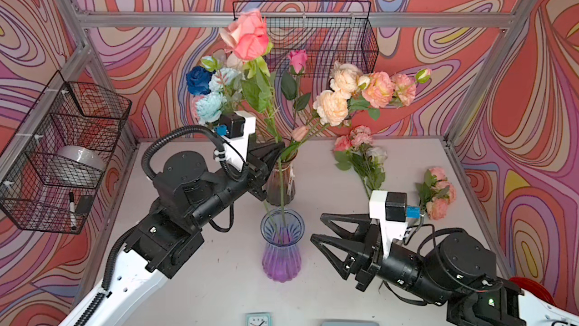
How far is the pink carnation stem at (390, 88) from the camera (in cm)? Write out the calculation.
Actual span ≈ 18.7 cm
Opposite edges: (349, 107), (432, 70)
Span in the image = √((432 − 349)² + (107 − 70)²) = 91 px
Focal length ≈ 330 px
Distance = focal length × actual span / span in the image = 330 × 18.7 / 91 = 67.8 cm
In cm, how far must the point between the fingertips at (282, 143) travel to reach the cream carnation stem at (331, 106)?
18.5
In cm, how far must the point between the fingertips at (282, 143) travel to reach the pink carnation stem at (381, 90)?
26.8
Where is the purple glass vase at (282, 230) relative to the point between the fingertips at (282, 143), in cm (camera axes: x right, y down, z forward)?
0.2, 19.3, 22.5
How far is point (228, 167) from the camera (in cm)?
51.2
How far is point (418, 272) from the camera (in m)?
0.47
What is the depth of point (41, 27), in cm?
80.3
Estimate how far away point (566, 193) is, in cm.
77.6
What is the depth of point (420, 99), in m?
1.17
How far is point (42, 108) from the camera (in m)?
0.76
